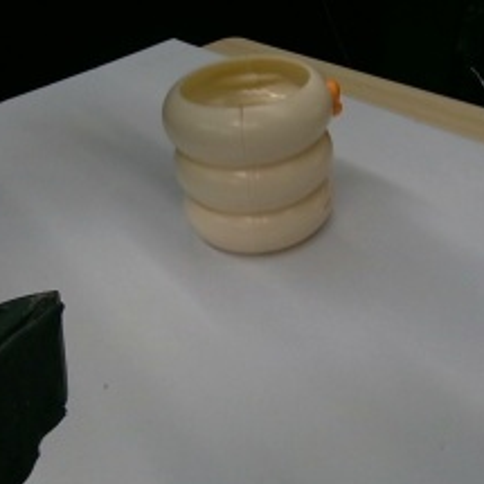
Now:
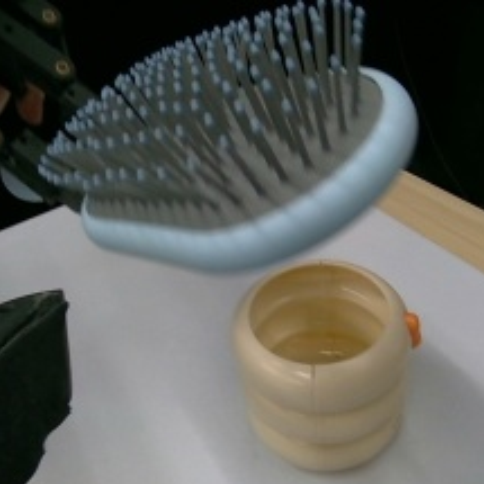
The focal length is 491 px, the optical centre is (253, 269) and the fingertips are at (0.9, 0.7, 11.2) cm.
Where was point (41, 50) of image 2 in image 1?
out of view
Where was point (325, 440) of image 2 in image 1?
[258, 206]
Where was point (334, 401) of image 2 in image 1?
[263, 148]
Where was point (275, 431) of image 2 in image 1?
[212, 211]
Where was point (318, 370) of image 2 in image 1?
[246, 113]
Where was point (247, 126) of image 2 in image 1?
out of view
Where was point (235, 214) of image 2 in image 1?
out of view
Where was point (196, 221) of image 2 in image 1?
out of view
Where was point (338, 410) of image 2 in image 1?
[268, 162]
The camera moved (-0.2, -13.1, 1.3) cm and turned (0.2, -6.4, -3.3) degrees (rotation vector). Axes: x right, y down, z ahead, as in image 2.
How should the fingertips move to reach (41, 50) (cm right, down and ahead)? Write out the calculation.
In image 1: out of view, so can't triangulate
Depth by eye: about 19.5 cm
Right of the camera = (x - centre x) * depth / focal length = (41 - 253) * 19.5 / 491 = -8.4 cm
Down from the camera = (y - centre y) * depth / focal length = (50 - 269) * 19.5 / 491 = -8.7 cm
From the fingertips = (right, down, depth) - fingertips = (-8.4, -8.7, 19.5) - (0.9, 0.7, 11.2) = (-9.3, -9.4, 8.3) cm
Would the fingertips close on that exact spot? no
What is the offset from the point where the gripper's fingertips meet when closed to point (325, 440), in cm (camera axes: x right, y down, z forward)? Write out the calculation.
In image 1: (258, 206)
Lens distortion: small
Without the rotation = (258, 206) rotated by (-0.2, 6.4, 3.3) degrees = (317, 209)
Shift in y = 209 - 440 = -231 px
Pixels from centre = 209 - 269 = -60 px
Depth = (focal length * move down - pixels from centre * move ahead) / shift = (491 * (-13.1) - (-60) * 1.3) / (-231) = (-6432.1 - (-78)) / (-231) = -6354.1 / (-231) = 27.5 cm
Right of the camera = (x - centre x) * depth / focal length = (325 - 253) * 27.5 / 491 = 4.0 cm
Down from the camera = (y - centre y) * depth / focal length = (440 - 269) * 27.5 / 491 = 9.6 cm
From the fingertips = (right, down, depth) - fingertips = (4.0, 9.6, 27.5) - (0.9, 0.7, 11.2) = (3.1, 8.9, 16.3) cm
Would the fingertips close on that exact spot? no
